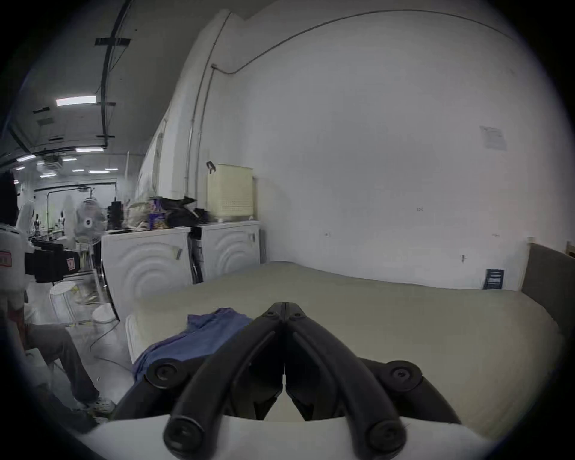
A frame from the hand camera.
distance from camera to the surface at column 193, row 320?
I'd estimate 529 millimetres.
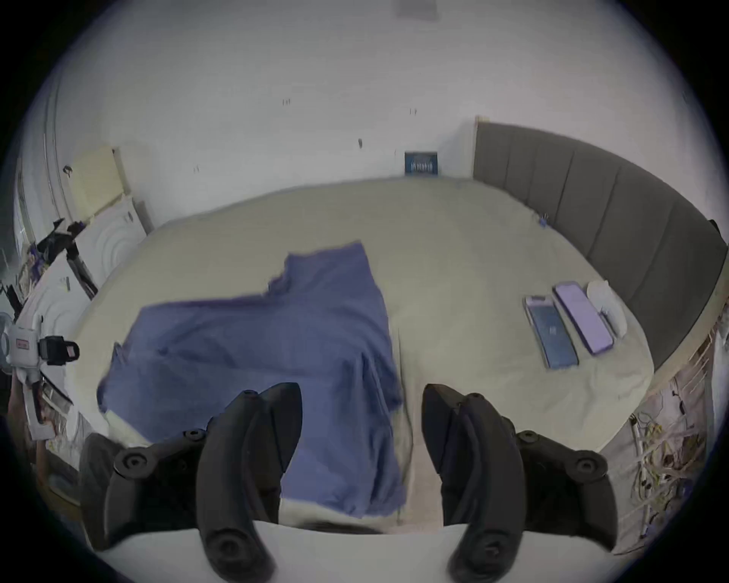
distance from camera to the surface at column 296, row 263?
I'd estimate 438 millimetres.
